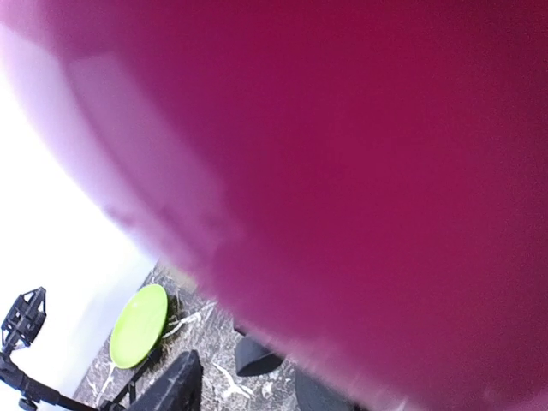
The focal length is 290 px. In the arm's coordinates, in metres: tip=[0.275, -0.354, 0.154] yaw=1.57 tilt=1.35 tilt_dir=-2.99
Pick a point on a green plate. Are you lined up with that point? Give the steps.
Green plate: pixel (141, 320)
Going straight down, the gripper lands at: (384, 408)
Gap right in the image ≈ -0.345 m
Gap up in the image ≈ 0.175 m
Image right, in the arm's axes = (cos(yaw), sin(yaw)) = (cos(1.57), sin(1.57)) = (0.001, 1.000)
Image up, in the arm's axes = (-sin(yaw), cos(yaw)) = (-1.000, 0.001)
Move = gap right × image right + gap up × image up = -0.345 × (0.001, 1.000) + 0.175 × (-1.000, 0.001) = (-0.175, -0.345) m
Target = tip + move = (0.275, -0.354) + (-0.175, -0.345) = (0.100, -0.699) m
Distance to move = √((-0.175)² + (-0.345)²) = 0.387 m
Lined up (within 0.02 m)? 0.387 ≥ 0.02, so no
